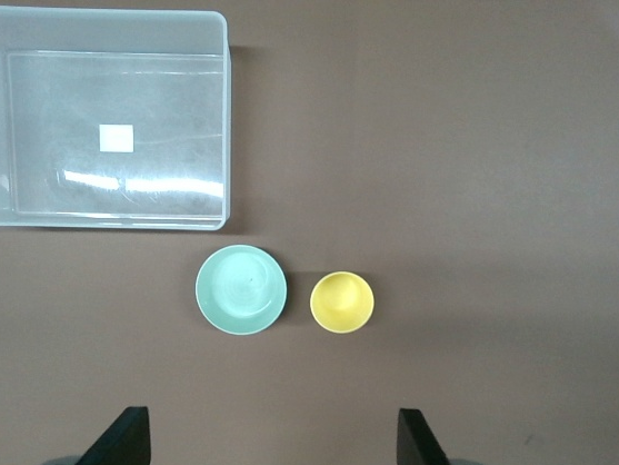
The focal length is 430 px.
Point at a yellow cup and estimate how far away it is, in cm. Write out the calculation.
Location: (342, 297)
Edge pixels: (320, 324), (364, 280)
Span in pixels = √((364 - 320)² + (324 - 280)²) = 62 px
Actual span ≈ 8.1 cm
Depth = focal length · actual span / span in pixels = 430 · 8.1 / 62 = 56.2 cm
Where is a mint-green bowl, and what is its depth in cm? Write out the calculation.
Location: (241, 283)
Edge pixels: (196, 289), (286, 289)
Span in pixels = 286 - 196 = 90 px
Actual span ≈ 12.2 cm
Depth = focal length · actual span / span in pixels = 430 · 12.2 / 90 = 58.3 cm
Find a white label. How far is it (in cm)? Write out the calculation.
Location: (115, 136)
Edge pixels: (100, 138), (132, 138)
Span in pixels = 132 - 100 = 32 px
Actual span ≈ 4.4 cm
Depth = focal length · actual span / span in pixels = 430 · 4.4 / 32 = 59.1 cm
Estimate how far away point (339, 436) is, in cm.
63.6
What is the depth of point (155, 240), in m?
0.599
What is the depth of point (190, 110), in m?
0.576
